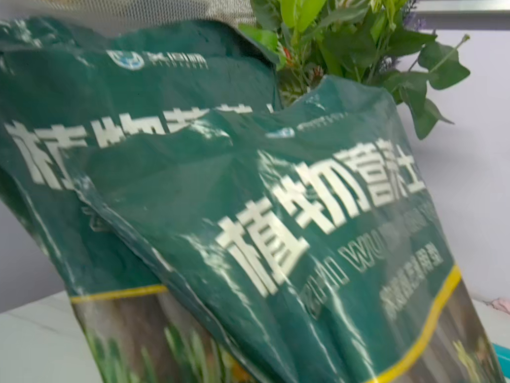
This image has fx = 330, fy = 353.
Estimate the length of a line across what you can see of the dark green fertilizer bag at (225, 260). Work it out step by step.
Real size ~ 18.4 cm
Edge pixels: (89, 345), (408, 147)
Apparent size = sqrt((408 - 89)**2 + (345 - 147)**2) = 375 px
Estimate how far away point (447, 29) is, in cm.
47.2
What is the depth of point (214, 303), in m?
0.109
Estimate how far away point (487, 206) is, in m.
0.482
